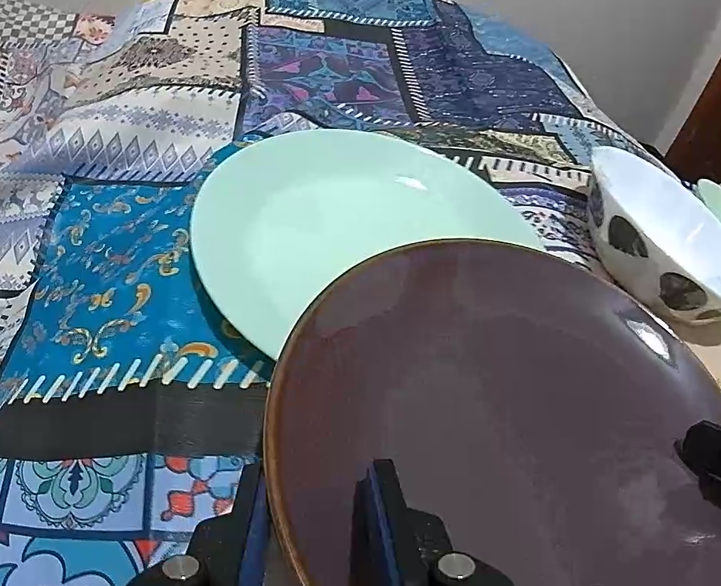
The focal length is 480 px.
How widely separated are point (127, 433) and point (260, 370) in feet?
0.18

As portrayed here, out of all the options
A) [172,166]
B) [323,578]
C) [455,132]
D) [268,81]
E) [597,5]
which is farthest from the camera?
[597,5]

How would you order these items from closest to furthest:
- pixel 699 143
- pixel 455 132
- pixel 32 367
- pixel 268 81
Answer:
1. pixel 32 367
2. pixel 455 132
3. pixel 268 81
4. pixel 699 143

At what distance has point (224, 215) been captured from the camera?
213 mm

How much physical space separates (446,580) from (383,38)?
0.68m

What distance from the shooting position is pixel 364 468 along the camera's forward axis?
123 millimetres

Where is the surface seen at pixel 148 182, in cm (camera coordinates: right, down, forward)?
(-17.7, -9.9, 36.8)

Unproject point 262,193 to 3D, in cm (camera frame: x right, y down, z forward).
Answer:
(-4.9, -5.2, 23.6)

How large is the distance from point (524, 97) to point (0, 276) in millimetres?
571

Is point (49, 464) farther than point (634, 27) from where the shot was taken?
No

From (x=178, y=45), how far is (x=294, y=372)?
54.7 centimetres

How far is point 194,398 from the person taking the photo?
0.16 m

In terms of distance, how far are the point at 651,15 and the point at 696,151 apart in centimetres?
69.2

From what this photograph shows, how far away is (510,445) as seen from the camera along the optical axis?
0.15 meters

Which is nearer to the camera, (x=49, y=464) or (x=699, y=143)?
(x=49, y=464)

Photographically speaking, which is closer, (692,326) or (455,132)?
(692,326)

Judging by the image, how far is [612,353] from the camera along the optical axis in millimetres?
177

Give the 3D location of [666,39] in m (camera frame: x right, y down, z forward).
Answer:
(1.360, -1.167, 1.555)

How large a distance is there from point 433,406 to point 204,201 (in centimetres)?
13.9

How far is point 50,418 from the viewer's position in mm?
157

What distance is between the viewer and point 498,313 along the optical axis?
17.6cm

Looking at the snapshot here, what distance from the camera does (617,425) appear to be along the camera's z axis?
160 mm

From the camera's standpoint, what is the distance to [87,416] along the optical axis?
15.7cm
